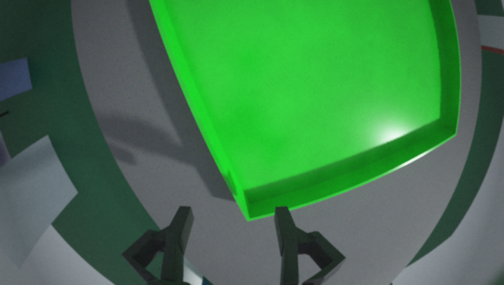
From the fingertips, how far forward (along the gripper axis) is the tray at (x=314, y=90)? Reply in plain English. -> Depth-wise, along the approach, the tray at (x=314, y=90) lies in front of the fingers by 0.033 metres.
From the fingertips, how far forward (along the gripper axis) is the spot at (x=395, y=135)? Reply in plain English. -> Depth-wise, along the approach, the spot at (x=395, y=135) lies in front of the fingers by 0.032 metres.
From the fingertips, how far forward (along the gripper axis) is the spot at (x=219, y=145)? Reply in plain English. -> Depth-wise, along the approach, the spot at (x=219, y=145) lies in front of the fingers by 0.030 metres.
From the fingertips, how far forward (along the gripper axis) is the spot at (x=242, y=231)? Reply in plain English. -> Depth-wise, along the approach, the spot at (x=242, y=231) lies in front of the fingers by 0.044 metres.
